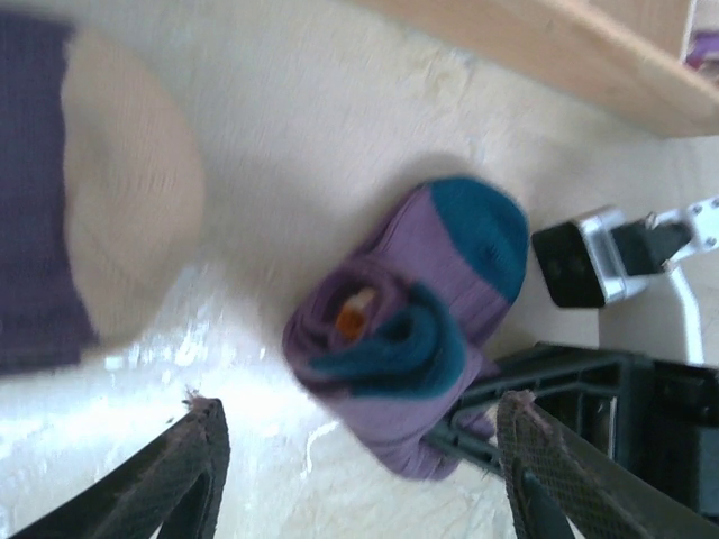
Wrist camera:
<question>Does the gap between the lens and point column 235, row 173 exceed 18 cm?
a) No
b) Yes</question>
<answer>a</answer>
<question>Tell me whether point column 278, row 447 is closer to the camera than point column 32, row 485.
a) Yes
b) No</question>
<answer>b</answer>
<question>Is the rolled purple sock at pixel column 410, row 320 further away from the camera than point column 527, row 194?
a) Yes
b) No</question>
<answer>b</answer>
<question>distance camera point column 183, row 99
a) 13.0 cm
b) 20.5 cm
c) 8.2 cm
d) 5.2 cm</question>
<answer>a</answer>
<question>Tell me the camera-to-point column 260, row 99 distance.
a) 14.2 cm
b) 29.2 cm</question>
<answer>a</answer>
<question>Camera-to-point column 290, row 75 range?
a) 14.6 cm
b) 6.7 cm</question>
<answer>a</answer>
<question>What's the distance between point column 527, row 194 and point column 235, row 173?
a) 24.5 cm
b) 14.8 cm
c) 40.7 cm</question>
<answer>b</answer>
